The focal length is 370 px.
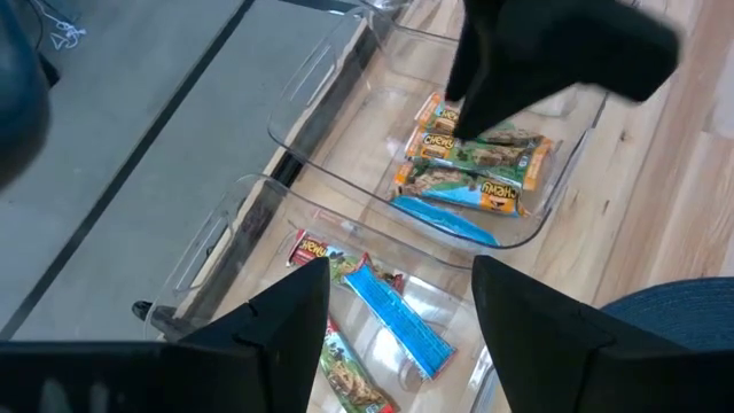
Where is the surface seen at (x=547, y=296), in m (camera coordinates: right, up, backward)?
(0.037, -0.018, -0.077)

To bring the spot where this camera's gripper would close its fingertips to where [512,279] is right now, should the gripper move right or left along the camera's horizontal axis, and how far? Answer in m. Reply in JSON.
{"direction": "right", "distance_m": 0.023}

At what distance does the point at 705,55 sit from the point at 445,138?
278 millimetres

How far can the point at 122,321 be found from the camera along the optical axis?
1469 mm

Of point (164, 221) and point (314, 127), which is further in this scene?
point (164, 221)

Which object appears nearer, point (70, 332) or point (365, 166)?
point (365, 166)

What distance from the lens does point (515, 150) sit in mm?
358

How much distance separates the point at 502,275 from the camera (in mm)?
89

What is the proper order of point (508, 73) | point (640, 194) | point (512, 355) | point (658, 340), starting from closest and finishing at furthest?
point (658, 340) < point (512, 355) < point (508, 73) < point (640, 194)

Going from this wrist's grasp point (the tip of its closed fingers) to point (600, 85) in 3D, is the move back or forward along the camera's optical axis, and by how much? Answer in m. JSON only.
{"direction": "forward", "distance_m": 0.031}

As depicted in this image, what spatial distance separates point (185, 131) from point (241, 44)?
0.540 metres

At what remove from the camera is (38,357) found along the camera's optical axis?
0.034 m

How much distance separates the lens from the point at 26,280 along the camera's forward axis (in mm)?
1671

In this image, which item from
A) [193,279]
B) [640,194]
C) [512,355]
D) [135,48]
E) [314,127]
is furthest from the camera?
[135,48]

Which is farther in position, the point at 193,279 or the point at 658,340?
the point at 193,279

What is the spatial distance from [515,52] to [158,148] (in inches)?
76.89

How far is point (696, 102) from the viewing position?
36.1 cm

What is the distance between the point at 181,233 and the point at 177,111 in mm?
667

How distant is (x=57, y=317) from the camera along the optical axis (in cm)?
155.8

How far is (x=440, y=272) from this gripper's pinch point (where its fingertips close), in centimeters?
26.0

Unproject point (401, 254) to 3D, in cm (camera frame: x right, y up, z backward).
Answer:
(3.3, -4.4, -37.6)

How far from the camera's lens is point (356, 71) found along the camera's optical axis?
0.470 metres

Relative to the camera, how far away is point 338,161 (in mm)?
435

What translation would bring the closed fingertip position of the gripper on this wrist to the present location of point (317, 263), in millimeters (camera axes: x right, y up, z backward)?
(-24, 5, 10)

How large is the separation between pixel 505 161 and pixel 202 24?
2.207m

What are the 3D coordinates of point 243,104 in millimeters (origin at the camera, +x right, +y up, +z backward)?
(-587, 492, -1727)

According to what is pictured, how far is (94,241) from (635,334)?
204.6 centimetres
